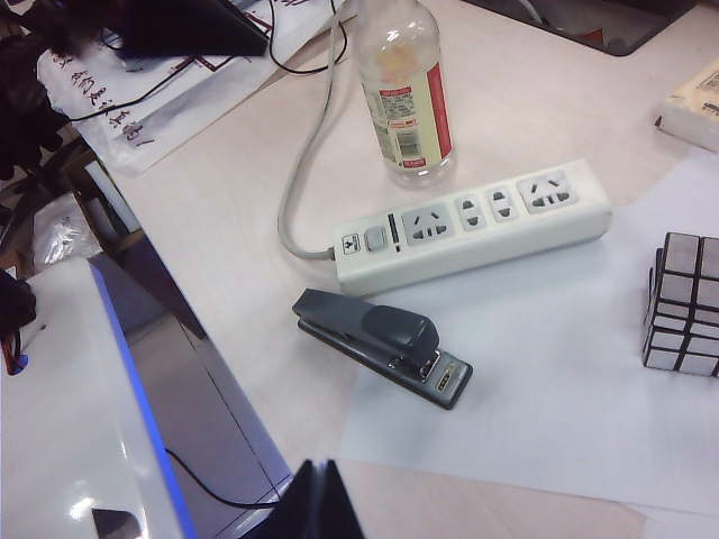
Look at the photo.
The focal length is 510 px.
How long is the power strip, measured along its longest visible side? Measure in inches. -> About 7.6 inches
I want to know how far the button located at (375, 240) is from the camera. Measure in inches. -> About 14.9 inches
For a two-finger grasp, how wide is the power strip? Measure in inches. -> About 2.3 inches
